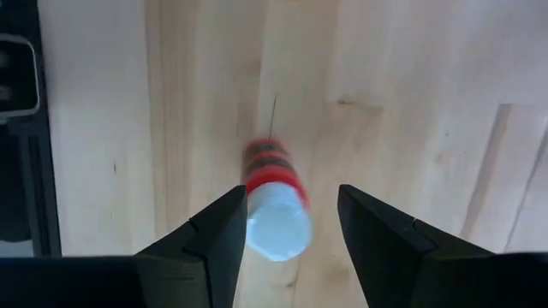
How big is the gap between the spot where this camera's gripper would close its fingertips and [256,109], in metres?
0.100

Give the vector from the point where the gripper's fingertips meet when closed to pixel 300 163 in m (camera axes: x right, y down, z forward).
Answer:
(0.009, -0.010, 0.096)

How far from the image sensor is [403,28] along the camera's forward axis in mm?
186

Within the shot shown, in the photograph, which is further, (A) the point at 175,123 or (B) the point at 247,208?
(A) the point at 175,123

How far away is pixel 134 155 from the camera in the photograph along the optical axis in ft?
0.644

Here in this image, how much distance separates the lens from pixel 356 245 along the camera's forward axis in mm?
89

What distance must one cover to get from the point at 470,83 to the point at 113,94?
0.248 m

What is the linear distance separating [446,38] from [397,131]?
0.228ft

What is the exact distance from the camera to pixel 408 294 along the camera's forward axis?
0.206 ft

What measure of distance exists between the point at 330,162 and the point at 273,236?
0.362ft

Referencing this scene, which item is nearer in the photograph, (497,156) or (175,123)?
(175,123)

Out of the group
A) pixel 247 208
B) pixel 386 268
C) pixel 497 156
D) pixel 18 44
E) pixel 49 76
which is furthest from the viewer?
pixel 497 156

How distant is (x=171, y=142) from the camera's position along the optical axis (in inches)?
7.70

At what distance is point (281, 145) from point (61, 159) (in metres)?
0.155

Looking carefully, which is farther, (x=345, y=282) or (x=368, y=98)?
(x=345, y=282)

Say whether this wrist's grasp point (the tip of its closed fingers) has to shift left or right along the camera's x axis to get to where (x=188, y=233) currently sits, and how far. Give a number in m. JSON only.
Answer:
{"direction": "left", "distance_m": 0.031}

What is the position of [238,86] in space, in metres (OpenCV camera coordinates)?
(-0.023, -0.044, 0.189)

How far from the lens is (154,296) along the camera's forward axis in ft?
0.124

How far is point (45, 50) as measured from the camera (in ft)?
0.577

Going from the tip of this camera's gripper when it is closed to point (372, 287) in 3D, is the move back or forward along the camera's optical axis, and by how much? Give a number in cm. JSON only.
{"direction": "back", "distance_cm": 3.0}

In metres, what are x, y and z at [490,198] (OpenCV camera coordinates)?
(0.175, 0.037, 0.223)

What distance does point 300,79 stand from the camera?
0.624 feet

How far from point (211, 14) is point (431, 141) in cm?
18.0

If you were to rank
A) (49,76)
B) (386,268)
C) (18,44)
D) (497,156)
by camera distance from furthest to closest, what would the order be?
(497,156) → (49,76) → (18,44) → (386,268)

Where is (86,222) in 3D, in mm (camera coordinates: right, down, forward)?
(-140, 53, 207)

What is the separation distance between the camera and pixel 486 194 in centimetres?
22.2

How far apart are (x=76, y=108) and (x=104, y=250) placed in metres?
0.109
